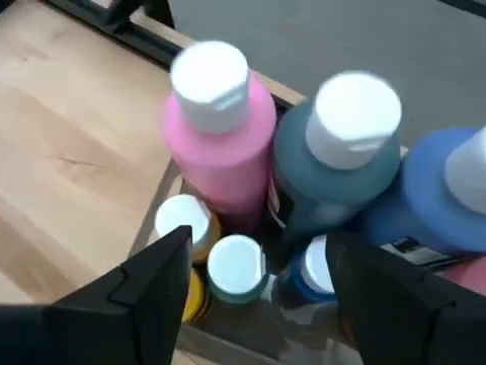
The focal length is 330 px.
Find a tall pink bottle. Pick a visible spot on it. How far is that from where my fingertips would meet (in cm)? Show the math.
Where the fingertips would meet: pixel (263, 240), depth ≈ 10.9 cm
Tall pink bottle: pixel (217, 129), depth ≈ 12.8 cm
Forward = object depth - fingertip depth = 12.8 - 10.9 = 1.9 cm
Right of the fingertips ≈ -1.6 cm
Down from the fingertips ≈ -4.0 cm
Total distance = sqrt(forward^2 + right^2 + down^2) = sqrt(1.9^2 + (-1.6)^2 + (-4.0)^2) = 4.7 cm
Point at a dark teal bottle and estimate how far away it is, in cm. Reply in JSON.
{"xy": [339, 161], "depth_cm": 11.8}
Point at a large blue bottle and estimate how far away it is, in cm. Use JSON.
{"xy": [463, 193], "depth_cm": 11.1}
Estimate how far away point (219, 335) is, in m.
0.236
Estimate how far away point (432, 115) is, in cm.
122.8
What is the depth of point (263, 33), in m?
1.410
